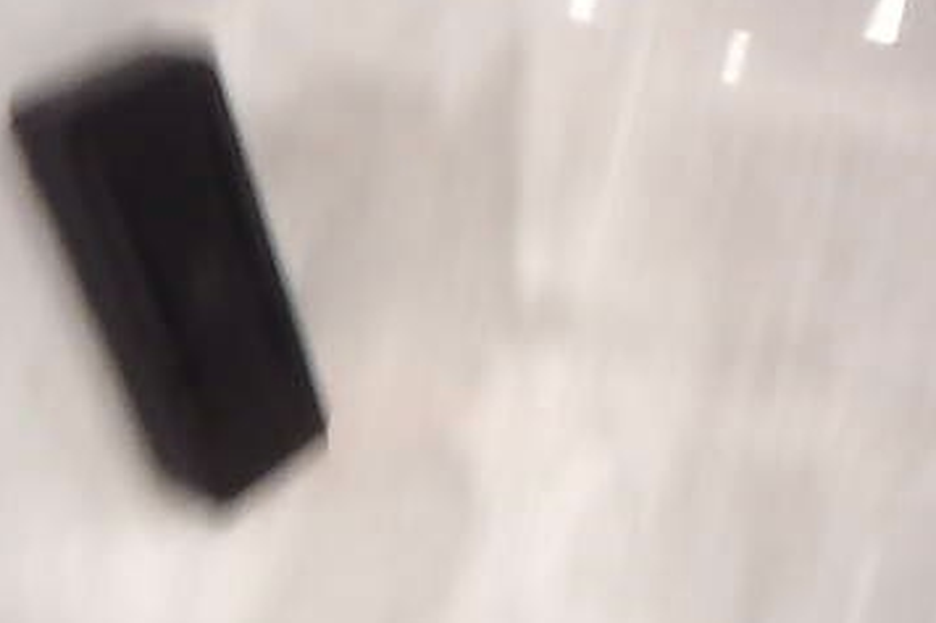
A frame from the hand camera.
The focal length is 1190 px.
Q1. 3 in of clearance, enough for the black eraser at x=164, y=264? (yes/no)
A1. yes

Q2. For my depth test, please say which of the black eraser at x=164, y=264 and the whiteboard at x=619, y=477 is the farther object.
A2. The whiteboard is further away.

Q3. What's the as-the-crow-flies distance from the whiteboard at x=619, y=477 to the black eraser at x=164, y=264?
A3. ~27.3 cm

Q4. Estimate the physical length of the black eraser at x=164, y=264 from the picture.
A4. Probably 12.6 cm.

